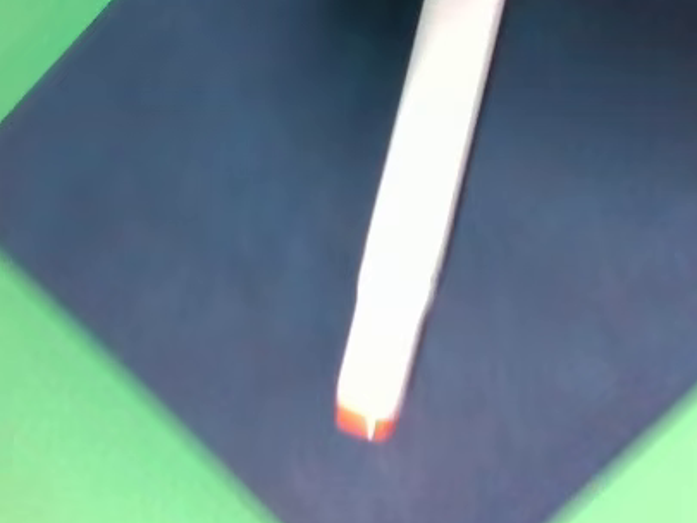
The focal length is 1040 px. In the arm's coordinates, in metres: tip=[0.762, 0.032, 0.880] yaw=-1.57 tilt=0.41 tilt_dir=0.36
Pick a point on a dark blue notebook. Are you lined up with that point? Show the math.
Dark blue notebook: at (685, 141)
Going straight down, the gripper lands at: (444, 235)
Offset right in the image: about 0.055 m
Offset up in the image: about 0.022 m
Image right, in the arm's axes = (cos(yaw), sin(yaw)) = (cos(-1.57), sin(-1.57)) = (0.001, -1.000)
Image up, in the arm's axes = (-sin(yaw), cos(yaw)) = (1.000, 0.001)
Move = offset right * image right + offset up * image up = 0.055 * (0.001, -1.000) + 0.022 * (1.000, 0.001) = (0.022, -0.055) m
Target = tip + move = (0.762, 0.032) + (0.022, -0.055) = (0.784, -0.023) m
Distance to move = sqrt(0.022^2 + (-0.055)^2) = 0.059 m
Lined up (within 0.02 m)? 0.059 >= 0.02, so no
